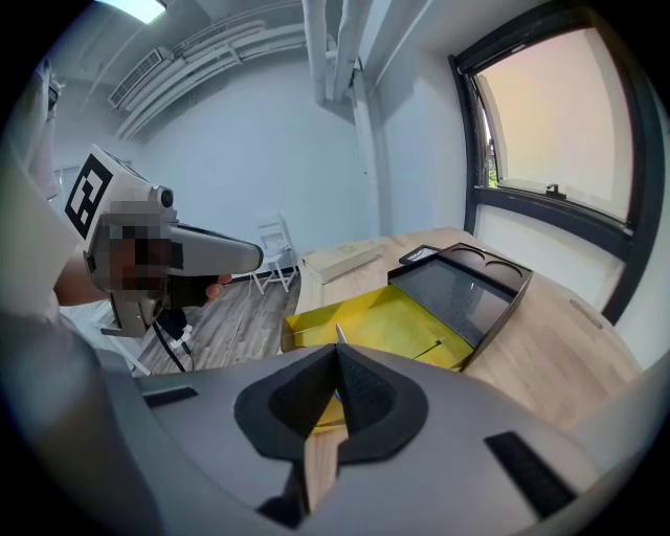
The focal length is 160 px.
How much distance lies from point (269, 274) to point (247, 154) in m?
1.581

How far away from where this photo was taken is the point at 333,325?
30.9cm

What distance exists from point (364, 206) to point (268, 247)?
4.364 ft

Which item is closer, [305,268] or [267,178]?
[305,268]

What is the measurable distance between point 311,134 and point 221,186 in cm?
126.3

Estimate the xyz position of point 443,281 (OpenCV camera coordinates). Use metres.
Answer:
(0.209, 0.026, 0.277)

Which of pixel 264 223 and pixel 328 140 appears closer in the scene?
pixel 328 140

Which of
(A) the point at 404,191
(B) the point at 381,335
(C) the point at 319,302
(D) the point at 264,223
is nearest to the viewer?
(B) the point at 381,335

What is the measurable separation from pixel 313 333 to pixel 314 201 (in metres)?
1.740

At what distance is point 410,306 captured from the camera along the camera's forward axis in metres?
0.300

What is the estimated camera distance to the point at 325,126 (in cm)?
140.1

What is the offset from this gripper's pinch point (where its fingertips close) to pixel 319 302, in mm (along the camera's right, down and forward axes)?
(-36, 35, 290)

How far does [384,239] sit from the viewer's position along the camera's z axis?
2.289ft

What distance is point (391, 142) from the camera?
1.134 meters

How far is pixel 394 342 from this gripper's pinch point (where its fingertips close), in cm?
19.1

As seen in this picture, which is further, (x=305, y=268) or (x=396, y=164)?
(x=396, y=164)

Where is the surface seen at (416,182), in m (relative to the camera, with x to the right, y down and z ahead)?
(0.554, -0.592, 0.960)

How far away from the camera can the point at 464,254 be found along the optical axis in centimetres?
31.4

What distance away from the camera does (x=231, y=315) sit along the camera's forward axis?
1552mm

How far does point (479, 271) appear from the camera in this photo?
251 millimetres

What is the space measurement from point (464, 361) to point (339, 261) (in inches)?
14.95

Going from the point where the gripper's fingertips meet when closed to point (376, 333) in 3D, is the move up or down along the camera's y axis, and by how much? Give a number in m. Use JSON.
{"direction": "down", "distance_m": 0.067}

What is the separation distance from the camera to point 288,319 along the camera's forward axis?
29.3 cm

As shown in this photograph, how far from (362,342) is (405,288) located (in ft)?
0.418

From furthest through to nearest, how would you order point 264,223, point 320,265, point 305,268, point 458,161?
point 264,223 > point 458,161 > point 305,268 > point 320,265

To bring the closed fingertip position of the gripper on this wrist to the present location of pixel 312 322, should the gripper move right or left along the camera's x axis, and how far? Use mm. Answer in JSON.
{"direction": "left", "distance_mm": 42}

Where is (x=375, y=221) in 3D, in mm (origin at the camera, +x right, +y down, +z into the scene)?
(376, -450, 1485)
